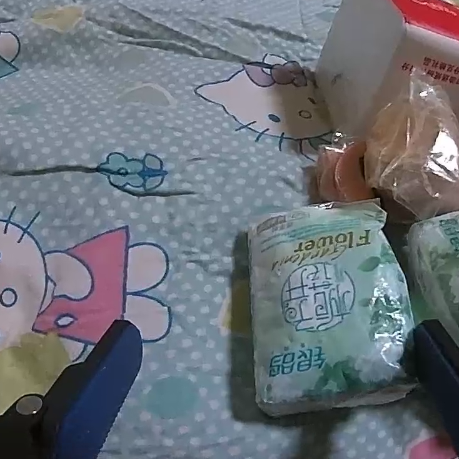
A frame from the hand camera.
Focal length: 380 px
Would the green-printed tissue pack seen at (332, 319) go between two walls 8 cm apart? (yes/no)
yes
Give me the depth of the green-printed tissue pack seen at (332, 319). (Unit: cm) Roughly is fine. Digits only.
12
